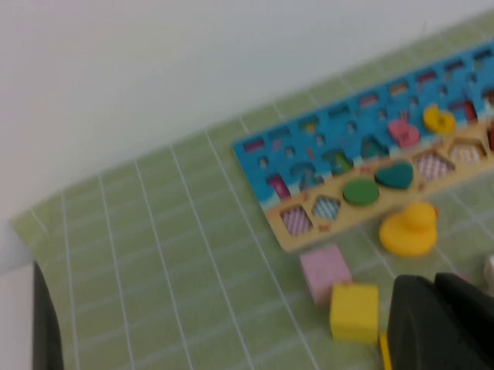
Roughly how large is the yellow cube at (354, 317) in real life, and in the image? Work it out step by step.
Real size ≈ 4.6 cm
Edges: (354, 283), (354, 341)
Size in pixels = 341 − 283 = 58 px
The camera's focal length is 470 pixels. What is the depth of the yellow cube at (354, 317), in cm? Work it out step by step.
Distance = focal length × real size / size in pixels = 470 × 4.6 / 58 = 37.3 cm
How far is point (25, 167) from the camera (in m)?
0.567
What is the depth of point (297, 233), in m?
0.459
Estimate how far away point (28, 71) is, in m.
0.497
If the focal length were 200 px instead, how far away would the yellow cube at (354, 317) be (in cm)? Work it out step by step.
Distance = focal length × real size / size in pixels = 200 × 4.6 / 58 = 15.9 cm
